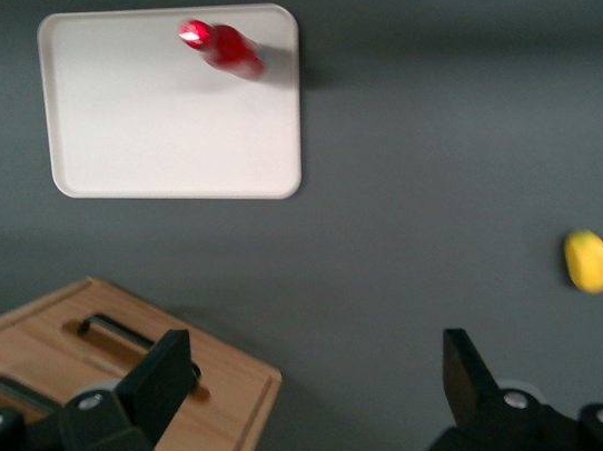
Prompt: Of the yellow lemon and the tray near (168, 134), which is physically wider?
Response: tray

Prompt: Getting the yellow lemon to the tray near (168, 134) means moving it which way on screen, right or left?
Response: left

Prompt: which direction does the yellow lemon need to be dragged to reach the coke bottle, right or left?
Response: left

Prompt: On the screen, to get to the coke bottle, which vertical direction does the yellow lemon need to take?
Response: up

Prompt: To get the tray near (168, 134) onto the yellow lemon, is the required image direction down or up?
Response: down

